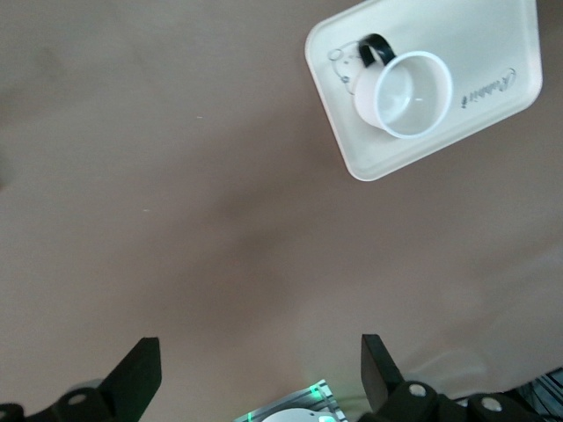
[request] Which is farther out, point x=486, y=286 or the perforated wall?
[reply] Can't see any perforated wall
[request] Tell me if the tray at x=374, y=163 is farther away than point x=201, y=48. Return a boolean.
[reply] True
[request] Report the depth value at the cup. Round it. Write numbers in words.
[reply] Forty-seven centimetres
